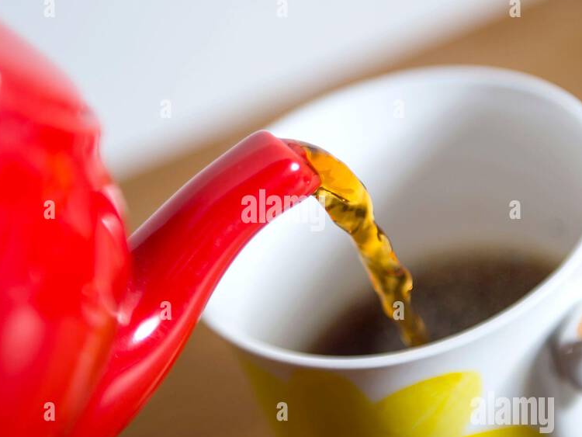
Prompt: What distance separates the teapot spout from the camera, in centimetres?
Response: 30.7 centimeters.

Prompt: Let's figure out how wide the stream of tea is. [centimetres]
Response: 0.7 centimeters.

